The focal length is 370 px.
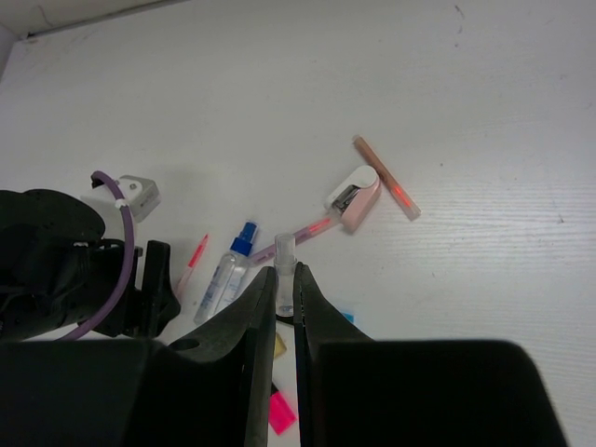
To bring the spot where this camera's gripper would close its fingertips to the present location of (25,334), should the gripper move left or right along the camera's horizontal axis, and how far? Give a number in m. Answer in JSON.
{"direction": "left", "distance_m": 0.193}

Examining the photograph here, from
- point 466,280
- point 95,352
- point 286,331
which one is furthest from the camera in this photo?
point 466,280

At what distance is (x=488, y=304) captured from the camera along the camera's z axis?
34.4 cm

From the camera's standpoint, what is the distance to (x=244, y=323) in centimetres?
8.7

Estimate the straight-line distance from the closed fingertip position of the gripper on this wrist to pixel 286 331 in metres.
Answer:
0.067

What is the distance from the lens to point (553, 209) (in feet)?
1.150

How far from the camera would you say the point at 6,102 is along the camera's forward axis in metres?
0.687

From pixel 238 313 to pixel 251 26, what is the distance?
0.557m

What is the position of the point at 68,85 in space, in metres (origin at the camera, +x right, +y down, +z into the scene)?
(-0.410, -0.250, 0.645)

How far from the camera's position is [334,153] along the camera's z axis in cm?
44.0

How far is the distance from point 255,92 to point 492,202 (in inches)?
13.01

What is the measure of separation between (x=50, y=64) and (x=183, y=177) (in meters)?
0.428

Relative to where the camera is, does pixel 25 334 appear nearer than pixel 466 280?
Yes

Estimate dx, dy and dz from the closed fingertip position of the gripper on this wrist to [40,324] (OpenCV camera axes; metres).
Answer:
(-0.187, 0.054, 0.121)

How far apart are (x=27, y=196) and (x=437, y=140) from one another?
37.9cm

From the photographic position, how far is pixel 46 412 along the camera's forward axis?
30mm

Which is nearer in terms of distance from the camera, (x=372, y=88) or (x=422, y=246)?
(x=422, y=246)

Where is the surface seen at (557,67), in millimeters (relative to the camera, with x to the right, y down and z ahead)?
(276, -170, 389)

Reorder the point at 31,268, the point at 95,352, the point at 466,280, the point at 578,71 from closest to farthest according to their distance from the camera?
the point at 95,352 → the point at 31,268 → the point at 466,280 → the point at 578,71

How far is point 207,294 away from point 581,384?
1.177 ft

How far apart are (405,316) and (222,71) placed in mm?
422

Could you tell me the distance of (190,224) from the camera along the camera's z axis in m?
0.476

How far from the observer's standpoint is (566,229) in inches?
13.47

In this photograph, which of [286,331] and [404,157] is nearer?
[286,331]

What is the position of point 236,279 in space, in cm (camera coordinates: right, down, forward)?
(-7.2, 6.0, 41.4)

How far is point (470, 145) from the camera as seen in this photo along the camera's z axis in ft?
1.290

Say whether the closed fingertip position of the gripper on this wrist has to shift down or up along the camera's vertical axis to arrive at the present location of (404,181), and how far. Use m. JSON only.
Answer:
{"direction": "up", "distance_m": 0.069}
